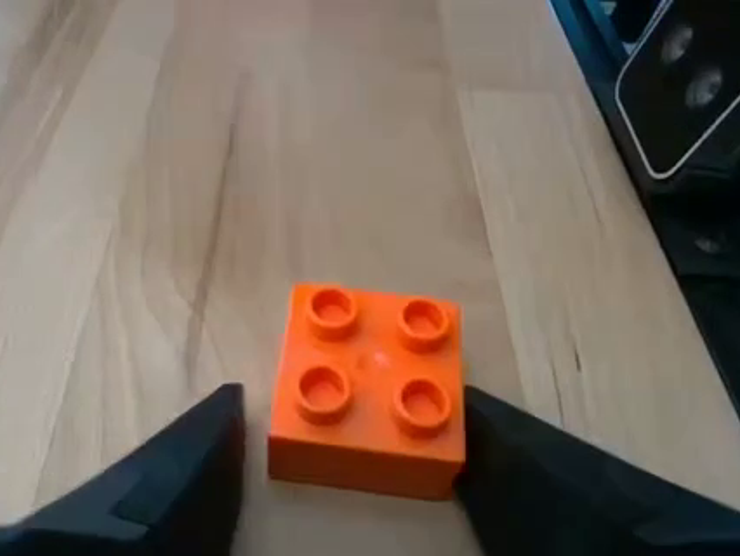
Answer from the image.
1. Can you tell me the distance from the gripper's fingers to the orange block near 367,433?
16 mm
